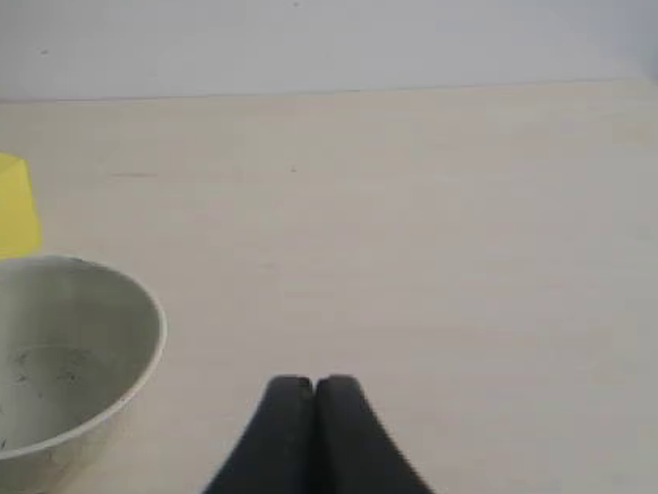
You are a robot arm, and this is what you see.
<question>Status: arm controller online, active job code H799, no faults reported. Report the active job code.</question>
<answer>H799</answer>
<question>Ranking the spot at (654, 395) and the spot at (87, 235) by distance from the camera, which comes out farther?</question>
<answer>The spot at (87, 235)</answer>
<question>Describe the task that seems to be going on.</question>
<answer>A gripper is working at a table, perhaps to handle the objects on the left.</answer>
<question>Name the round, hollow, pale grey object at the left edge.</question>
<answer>a bowl</answer>
<question>Guess how far the white bowl near (2, 374) is from the lens.</question>
<answer>36.6 cm</answer>
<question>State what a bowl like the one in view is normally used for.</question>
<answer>holding food or small items</answer>
